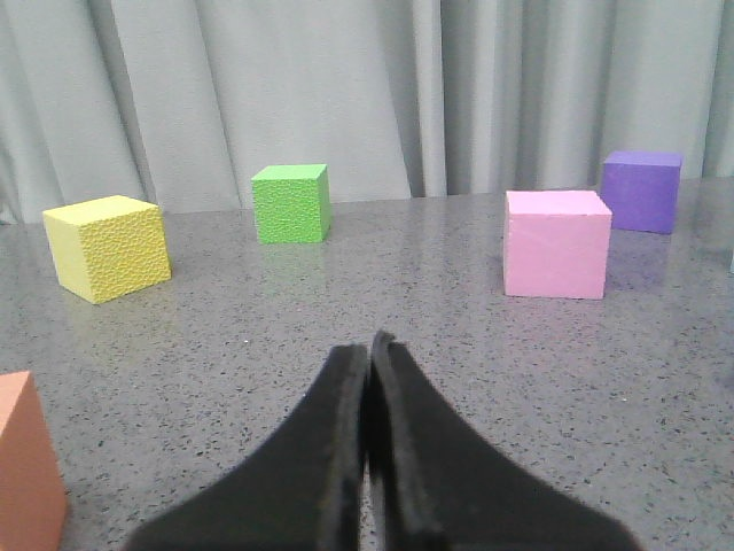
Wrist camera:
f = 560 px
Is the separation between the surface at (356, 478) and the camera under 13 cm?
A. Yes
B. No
A.
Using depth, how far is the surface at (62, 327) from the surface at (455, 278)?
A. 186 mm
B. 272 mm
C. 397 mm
B.
